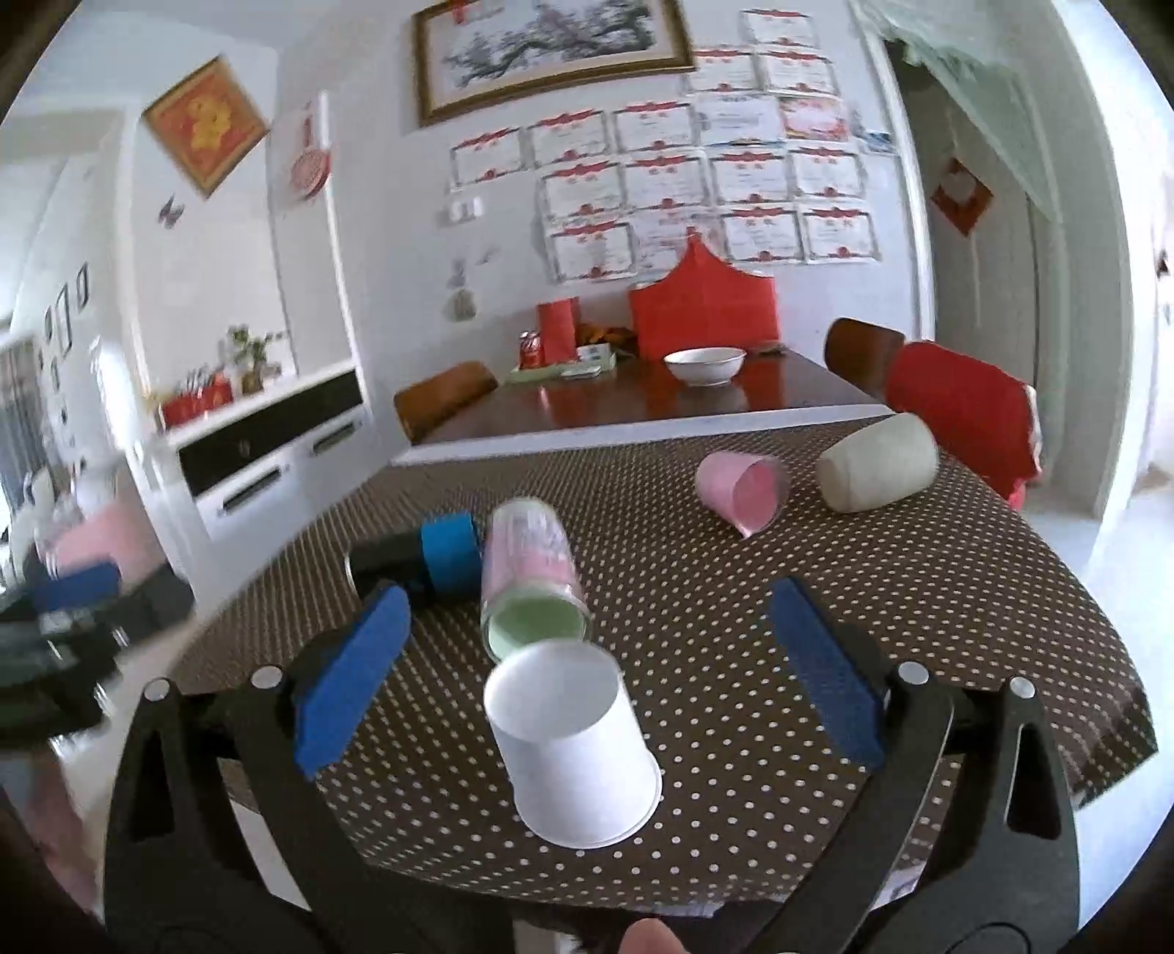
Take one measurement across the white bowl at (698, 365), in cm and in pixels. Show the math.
Real size ≈ 15.1 cm
Edges: (668, 366), (741, 366)
Size in the image = 741 - 668 = 73 px
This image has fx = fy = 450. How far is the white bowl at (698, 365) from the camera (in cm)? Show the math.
Distance = focal length · real size / size in the image = 450 · 15.1 / 73 = 93.1 cm
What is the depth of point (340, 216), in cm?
140.9
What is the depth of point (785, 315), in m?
1.334
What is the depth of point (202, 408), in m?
0.949
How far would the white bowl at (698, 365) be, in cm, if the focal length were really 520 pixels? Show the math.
Distance = focal length · real size / size in the image = 520 · 15.1 / 73 = 107.6 cm
